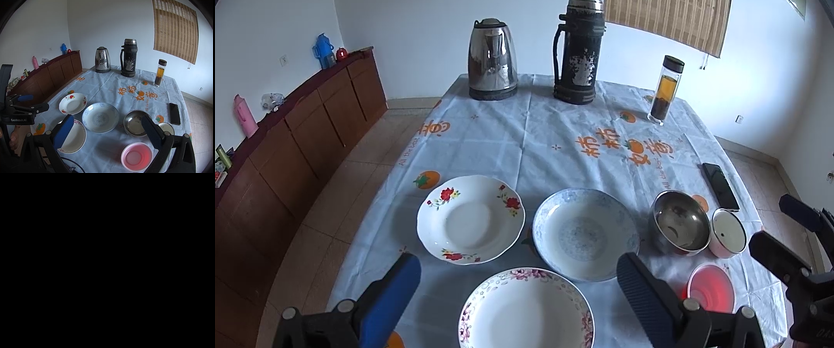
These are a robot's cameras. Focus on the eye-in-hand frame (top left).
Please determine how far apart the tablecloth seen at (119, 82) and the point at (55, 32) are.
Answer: 262.4 cm
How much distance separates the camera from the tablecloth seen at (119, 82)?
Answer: 63.5 cm
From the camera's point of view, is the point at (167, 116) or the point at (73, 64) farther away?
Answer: The point at (73, 64)
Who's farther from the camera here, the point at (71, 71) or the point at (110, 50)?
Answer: The point at (71, 71)
